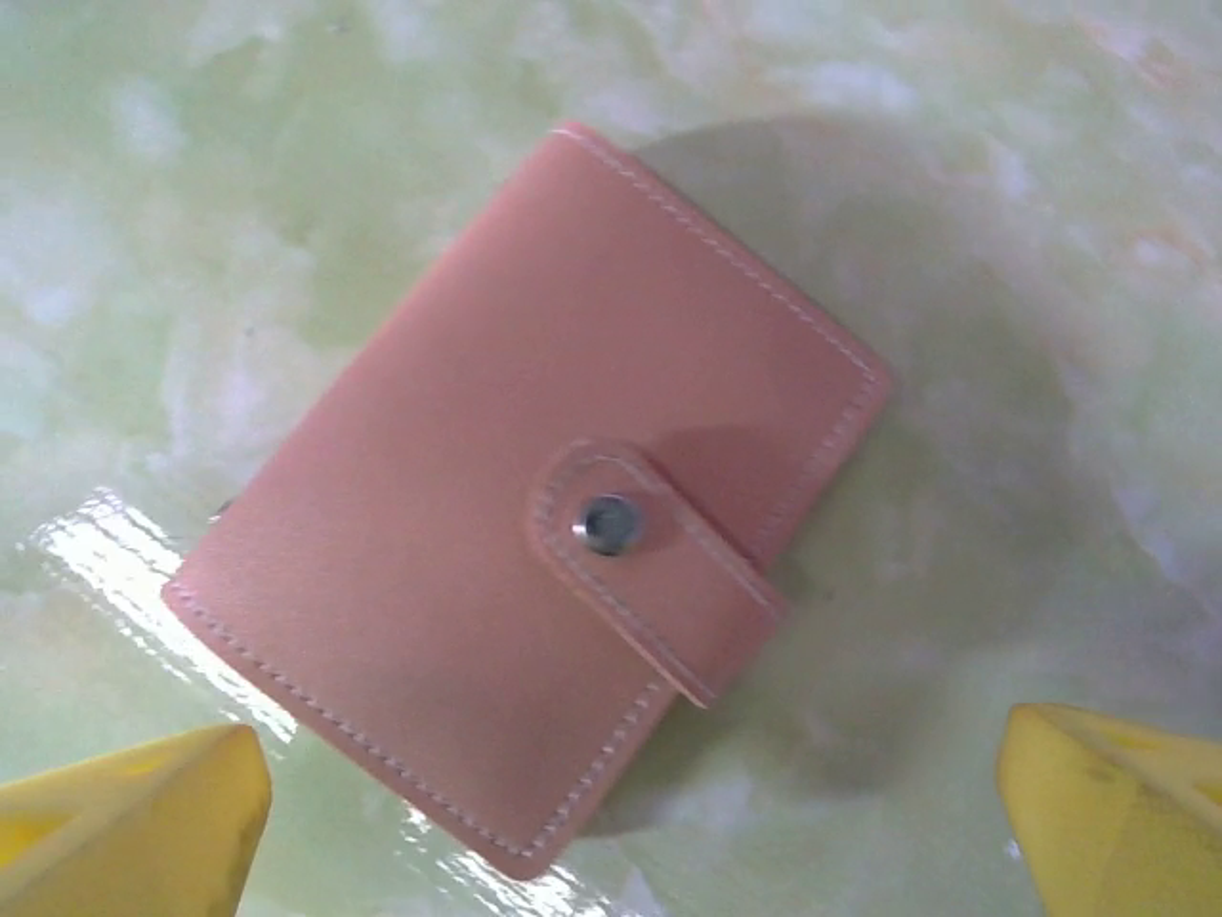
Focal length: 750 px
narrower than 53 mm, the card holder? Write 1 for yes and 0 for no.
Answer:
0
